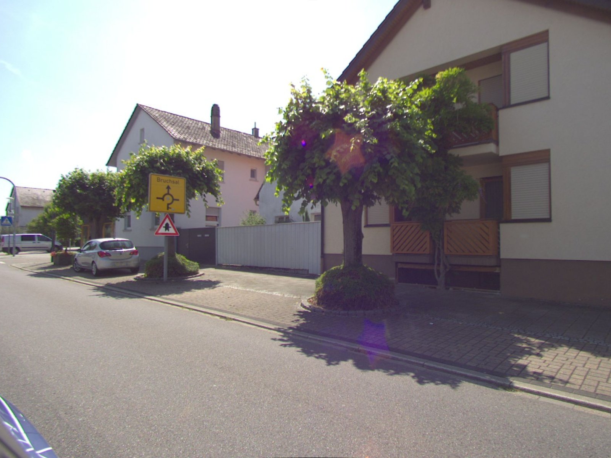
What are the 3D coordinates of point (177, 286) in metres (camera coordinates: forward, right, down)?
(11.66, -3.86, 1.69)

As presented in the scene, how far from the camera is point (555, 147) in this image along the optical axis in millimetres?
8564

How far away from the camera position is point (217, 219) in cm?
2360

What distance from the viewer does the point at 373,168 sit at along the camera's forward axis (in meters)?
7.69

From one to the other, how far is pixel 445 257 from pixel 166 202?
910 centimetres

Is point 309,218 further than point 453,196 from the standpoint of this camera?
Yes

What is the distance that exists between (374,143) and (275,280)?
22.7 feet

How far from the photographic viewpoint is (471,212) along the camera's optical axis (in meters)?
11.0

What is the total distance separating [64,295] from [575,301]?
12401 mm

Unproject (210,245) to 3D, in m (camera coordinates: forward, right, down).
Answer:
(18.70, -4.59, 0.80)

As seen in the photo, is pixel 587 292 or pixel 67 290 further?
pixel 67 290

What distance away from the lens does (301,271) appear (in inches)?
560

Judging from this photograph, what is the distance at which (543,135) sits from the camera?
8738mm

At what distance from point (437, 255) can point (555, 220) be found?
2885mm

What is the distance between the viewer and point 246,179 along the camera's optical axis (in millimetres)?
24988

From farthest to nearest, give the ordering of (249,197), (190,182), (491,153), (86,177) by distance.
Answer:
1. (249,197)
2. (86,177)
3. (190,182)
4. (491,153)

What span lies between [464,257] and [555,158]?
9.89 ft

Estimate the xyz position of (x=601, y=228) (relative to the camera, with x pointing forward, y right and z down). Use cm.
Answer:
(794, 630, -1)

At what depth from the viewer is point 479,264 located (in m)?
10.8

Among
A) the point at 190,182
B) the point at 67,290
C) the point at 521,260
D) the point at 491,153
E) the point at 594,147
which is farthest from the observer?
the point at 190,182

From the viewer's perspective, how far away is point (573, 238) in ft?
27.3

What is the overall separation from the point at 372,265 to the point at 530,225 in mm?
3916

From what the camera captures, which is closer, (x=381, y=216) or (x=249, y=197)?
(x=381, y=216)
